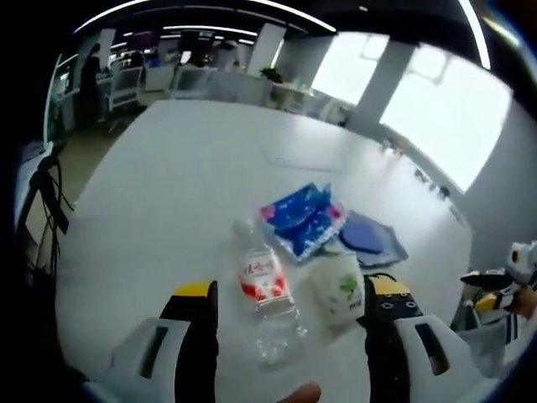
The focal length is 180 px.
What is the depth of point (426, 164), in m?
1.82
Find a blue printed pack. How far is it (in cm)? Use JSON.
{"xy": [302, 220], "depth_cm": 26.8}
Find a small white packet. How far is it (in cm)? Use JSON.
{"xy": [338, 287], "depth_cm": 18.4}
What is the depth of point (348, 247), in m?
0.30
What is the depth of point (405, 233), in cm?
42.3
